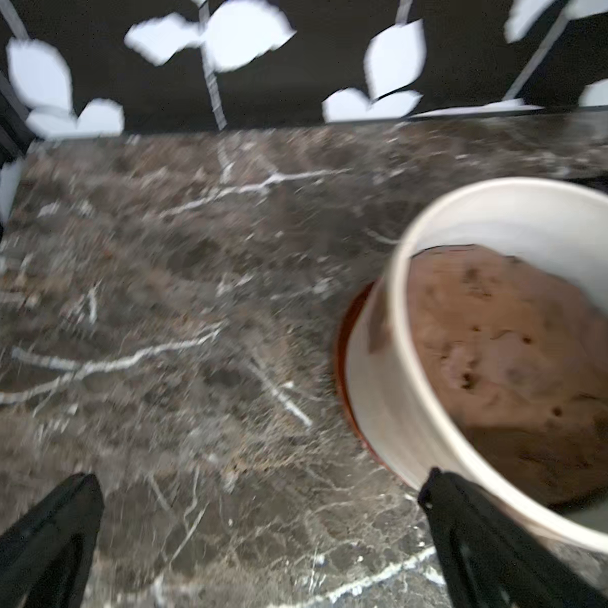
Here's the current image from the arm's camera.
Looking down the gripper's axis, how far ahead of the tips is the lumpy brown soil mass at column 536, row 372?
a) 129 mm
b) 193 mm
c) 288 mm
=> a) 129 mm
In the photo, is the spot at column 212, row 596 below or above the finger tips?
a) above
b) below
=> b) below
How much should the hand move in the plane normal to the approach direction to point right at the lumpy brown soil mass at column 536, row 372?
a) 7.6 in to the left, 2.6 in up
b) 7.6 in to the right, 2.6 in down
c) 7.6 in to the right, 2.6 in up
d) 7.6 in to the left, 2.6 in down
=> b) 7.6 in to the right, 2.6 in down
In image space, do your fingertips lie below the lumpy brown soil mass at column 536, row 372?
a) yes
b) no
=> a) yes
